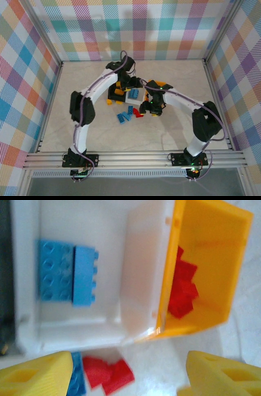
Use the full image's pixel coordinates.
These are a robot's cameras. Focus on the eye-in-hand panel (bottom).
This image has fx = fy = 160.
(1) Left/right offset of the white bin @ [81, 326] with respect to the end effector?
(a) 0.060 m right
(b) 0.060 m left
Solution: b
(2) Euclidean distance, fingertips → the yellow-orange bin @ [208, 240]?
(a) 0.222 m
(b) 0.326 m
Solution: a
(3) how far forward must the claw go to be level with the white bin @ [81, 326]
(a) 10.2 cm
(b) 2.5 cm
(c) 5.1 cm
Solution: a
